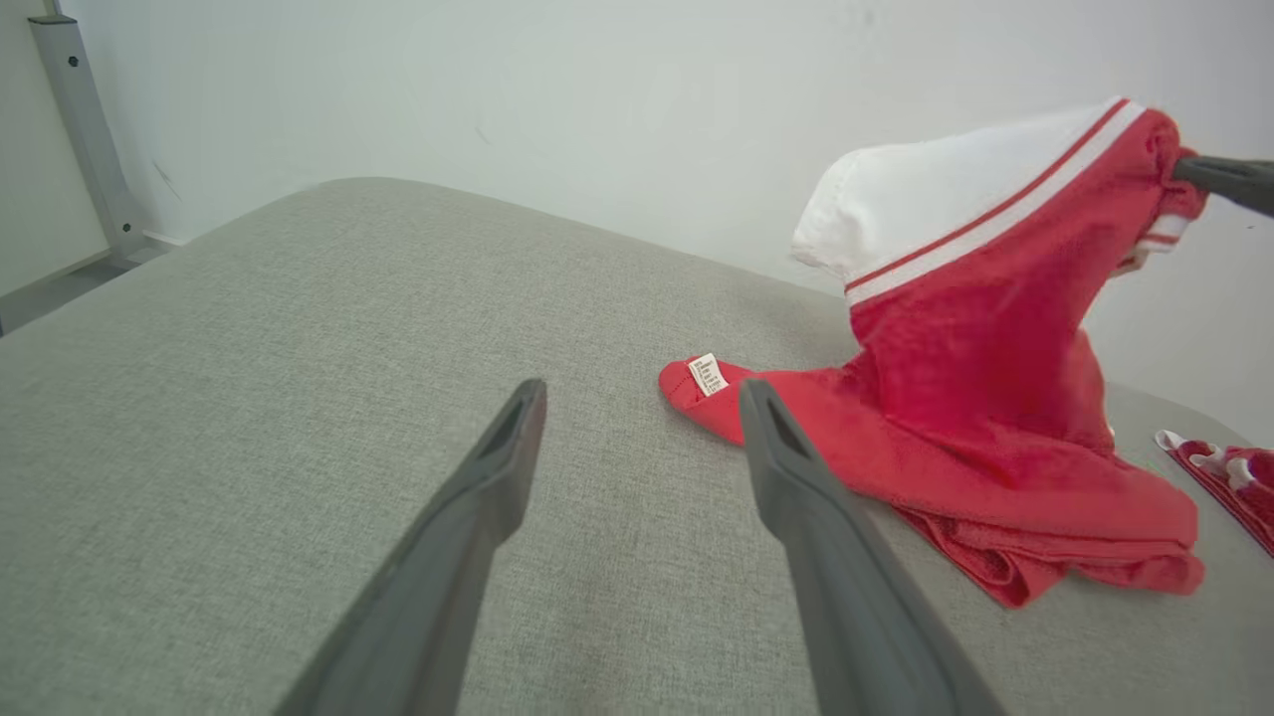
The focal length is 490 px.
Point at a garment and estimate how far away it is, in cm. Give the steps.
Position in the image: (970, 230)
Edge pixels: (980, 130), (980, 585)
Span in the image = 585 - 130 = 455 px
Physical span ~ 21.5 cm
Distance = focal length * physical span / span in the image = 490 * 21.5 / 455 = 23.2 cm
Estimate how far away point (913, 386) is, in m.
0.254
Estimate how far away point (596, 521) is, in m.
0.195
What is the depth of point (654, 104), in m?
0.536
